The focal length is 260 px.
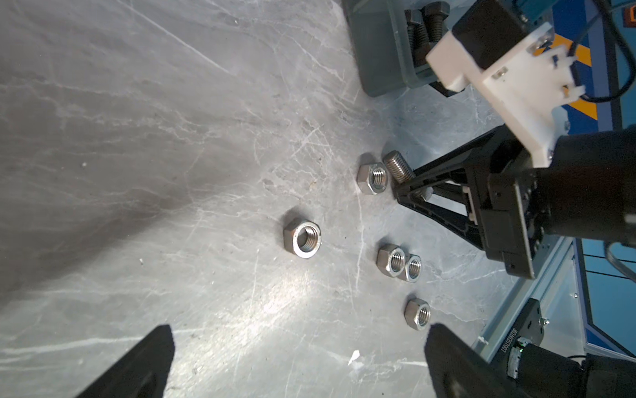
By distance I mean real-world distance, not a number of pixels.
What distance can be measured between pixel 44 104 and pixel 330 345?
220mm

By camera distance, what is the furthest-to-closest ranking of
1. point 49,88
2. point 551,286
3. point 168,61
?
1. point 551,286
2. point 168,61
3. point 49,88

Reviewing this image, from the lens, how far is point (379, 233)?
0.24m

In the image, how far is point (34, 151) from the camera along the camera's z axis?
0.355ft

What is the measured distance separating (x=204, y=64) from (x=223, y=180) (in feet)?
0.21

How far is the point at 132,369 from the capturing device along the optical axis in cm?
7.0

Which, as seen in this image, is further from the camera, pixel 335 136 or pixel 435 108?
pixel 435 108

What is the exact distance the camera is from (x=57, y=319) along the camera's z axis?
0.377 ft

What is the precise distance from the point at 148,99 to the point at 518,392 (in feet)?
0.59

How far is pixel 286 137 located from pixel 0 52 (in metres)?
0.14

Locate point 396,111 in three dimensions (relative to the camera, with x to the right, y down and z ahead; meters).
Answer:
(0.072, -0.076, 0.248)

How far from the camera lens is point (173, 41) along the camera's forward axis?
138mm

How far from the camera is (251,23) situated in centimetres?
16.4

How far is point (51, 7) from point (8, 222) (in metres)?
0.09

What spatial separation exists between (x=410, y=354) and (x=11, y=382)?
281mm

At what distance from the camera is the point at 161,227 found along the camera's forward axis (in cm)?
13.8

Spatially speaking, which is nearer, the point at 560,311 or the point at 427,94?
the point at 427,94

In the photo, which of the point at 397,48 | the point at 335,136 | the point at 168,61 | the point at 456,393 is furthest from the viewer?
the point at 335,136

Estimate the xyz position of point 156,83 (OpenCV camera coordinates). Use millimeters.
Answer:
(-87, -58, 134)

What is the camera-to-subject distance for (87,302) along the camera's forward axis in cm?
12.1

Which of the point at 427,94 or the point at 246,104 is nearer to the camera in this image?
the point at 246,104

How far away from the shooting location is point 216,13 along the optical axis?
5.96 inches

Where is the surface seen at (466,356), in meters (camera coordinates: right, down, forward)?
(0.045, 0.044, 0.084)
